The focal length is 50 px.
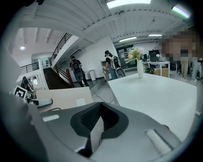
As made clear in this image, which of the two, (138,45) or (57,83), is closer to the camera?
(57,83)

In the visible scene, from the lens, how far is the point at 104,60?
227.8 cm

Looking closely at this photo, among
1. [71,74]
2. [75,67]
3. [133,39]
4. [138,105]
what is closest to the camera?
[138,105]

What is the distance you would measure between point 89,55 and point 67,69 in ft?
6.020

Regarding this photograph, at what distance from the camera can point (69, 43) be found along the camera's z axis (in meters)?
1.944

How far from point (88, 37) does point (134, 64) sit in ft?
15.324

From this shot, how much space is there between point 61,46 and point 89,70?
9.061ft

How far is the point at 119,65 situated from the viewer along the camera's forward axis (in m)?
1.619

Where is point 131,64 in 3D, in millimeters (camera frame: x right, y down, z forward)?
(3035, -1506, 4365)

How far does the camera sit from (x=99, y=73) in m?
3.402

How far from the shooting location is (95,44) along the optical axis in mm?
2804

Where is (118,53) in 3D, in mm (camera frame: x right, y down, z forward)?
(1703, -2693, 4452)

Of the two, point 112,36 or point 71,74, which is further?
point 71,74

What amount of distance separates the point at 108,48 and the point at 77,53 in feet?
8.519

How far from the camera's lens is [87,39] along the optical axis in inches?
91.43

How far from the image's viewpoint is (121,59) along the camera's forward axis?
4.541 m

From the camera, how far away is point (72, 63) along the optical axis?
1.860m
